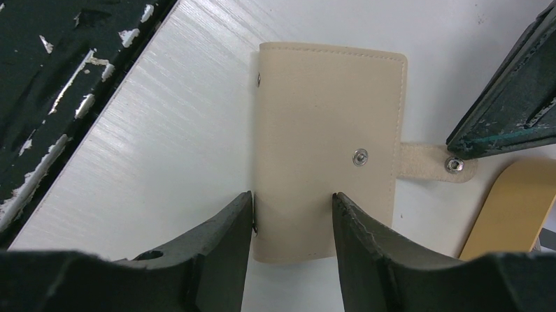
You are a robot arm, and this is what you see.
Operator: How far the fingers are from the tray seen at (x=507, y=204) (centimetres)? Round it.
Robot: 15 centimetres from the fingertips.
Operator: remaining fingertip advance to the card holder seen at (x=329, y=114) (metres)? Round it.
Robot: Close to 0.03 metres.
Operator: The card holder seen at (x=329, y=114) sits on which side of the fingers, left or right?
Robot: Going by the photo, right.
